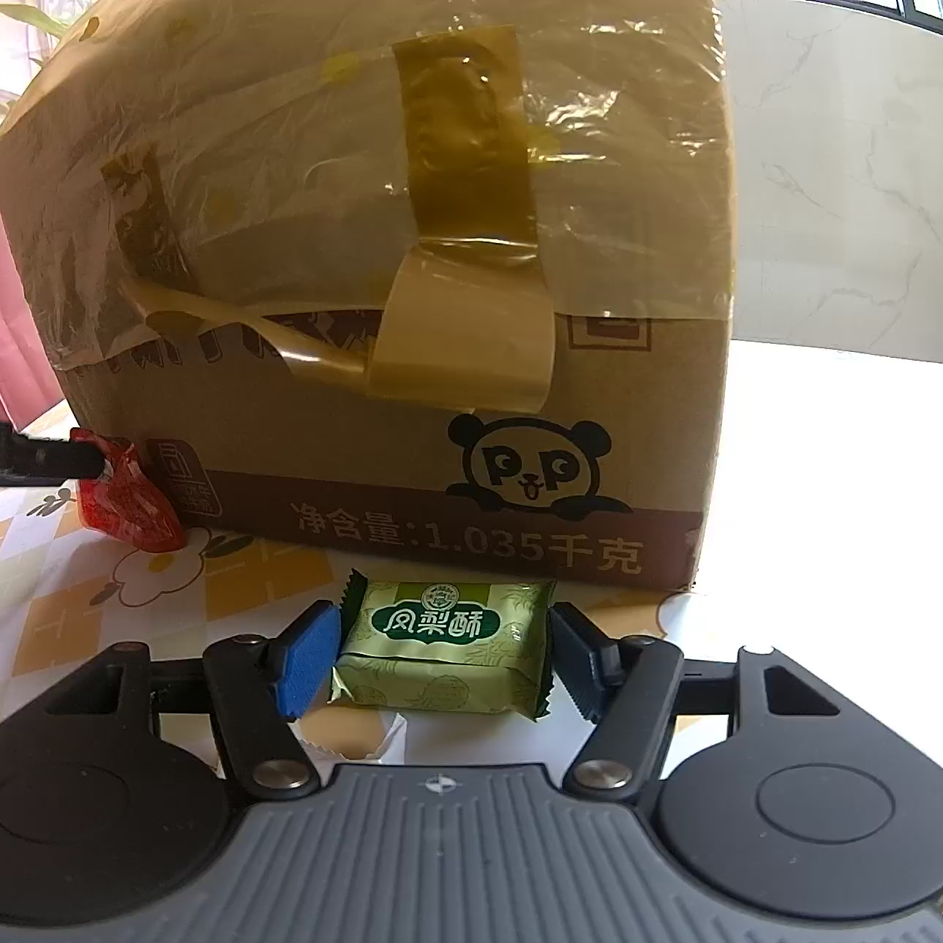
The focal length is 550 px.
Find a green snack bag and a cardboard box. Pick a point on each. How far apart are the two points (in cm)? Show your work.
Green snack bag: pixel (422, 645), depth ≈ 13.3 cm
Cardboard box: pixel (292, 219), depth ≈ 14.3 cm
Offset in the image plane ≈ 12.5 cm
Depth offset = 14.3 − 13.3 = 1.0 cm
Straight-line distance = √(offset in the image plane² + depth offset²) = √(12.5² + 1.0²) = 12.5 cm
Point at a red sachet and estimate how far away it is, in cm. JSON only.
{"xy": [121, 503], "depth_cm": 24.1}
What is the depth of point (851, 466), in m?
0.207
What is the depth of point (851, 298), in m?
1.079
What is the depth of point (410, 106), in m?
0.115
